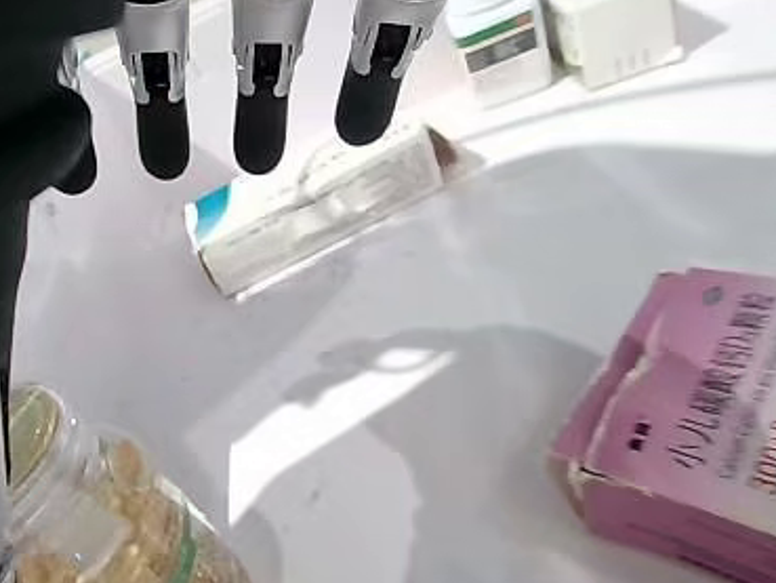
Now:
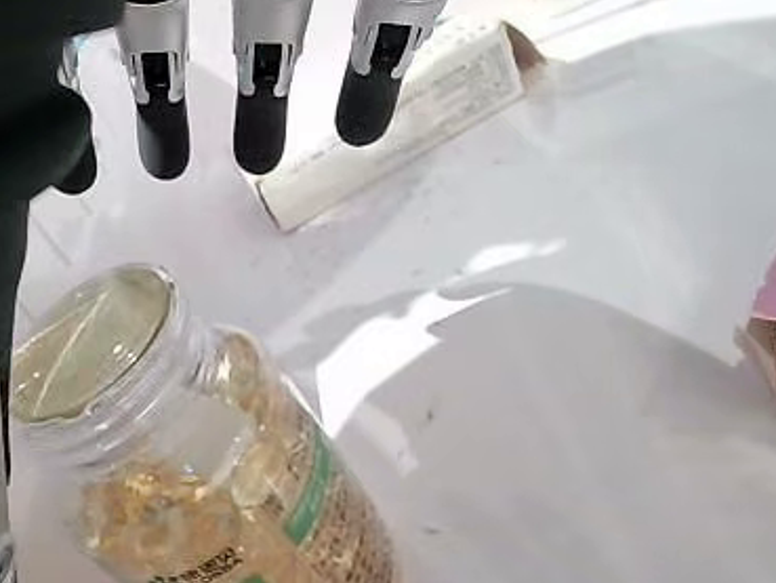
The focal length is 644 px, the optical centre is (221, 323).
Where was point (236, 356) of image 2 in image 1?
[120, 461]
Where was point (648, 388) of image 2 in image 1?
[487, 492]
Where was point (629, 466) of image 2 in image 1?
[459, 563]
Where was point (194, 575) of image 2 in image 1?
out of view
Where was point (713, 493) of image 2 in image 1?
out of view
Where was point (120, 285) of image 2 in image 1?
[25, 406]
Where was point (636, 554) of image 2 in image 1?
out of view
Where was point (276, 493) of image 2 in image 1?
out of view
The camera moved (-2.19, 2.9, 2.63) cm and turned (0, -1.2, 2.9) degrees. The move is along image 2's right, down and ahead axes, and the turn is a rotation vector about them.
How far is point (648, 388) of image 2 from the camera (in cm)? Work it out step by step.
Match in image 1: (487, 492)
Lens distortion: small
With the camera's turn undone = (487, 492) rotated by (0, 1.2, -2.9) degrees = (511, 479)
Shift in x = 511 - 648 = -137 px
Pixels from centre = 511 - 221 = 290 px
Depth = (focal length * move right - pixels from centre * move ahead) / shift = (644 * (-2.19) - 290 * 2.63) / (-137) = (-1410.36 - 762.7) / (-137) = -2173.06 / (-137) = 15.9 cm
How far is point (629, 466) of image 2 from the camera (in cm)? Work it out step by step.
Match in image 1: (459, 563)
Lens distortion: small
With the camera's turn undone = (459, 563) rotated by (0, 1.2, -2.9) degrees = (486, 552)
Shift in x = 486 - 629 = -143 px
Pixels from centre = 486 - 221 = 265 px
Depth = (focal length * move right - pixels from centre * move ahead) / shift = (644 * (-2.19) - 265 * 2.63) / (-143) = (-1410.36 - 696.95) / (-143) = -2107.31 / (-143) = 14.7 cm
